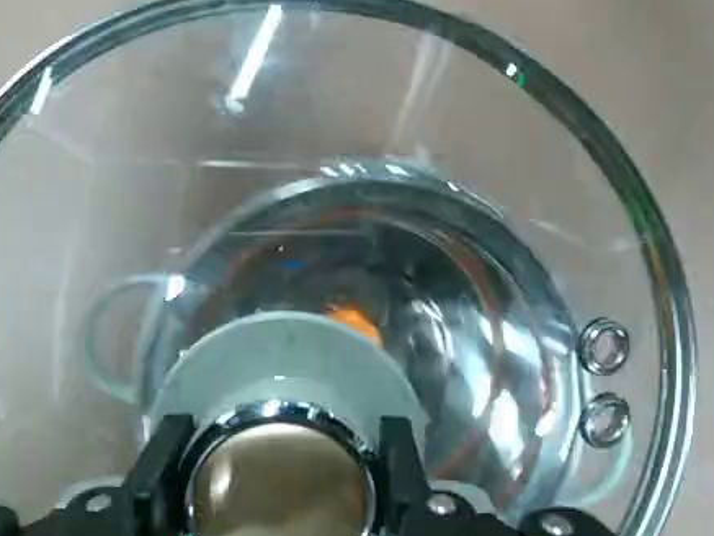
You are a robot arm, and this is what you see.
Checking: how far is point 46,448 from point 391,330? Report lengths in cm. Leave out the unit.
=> 26.1
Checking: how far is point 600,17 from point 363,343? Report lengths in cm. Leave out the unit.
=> 39.5
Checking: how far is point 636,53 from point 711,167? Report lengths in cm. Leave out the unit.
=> 10.2
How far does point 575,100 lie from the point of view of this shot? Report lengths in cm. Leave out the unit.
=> 20.5
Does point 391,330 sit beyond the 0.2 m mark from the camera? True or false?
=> True
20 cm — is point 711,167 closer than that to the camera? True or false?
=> False
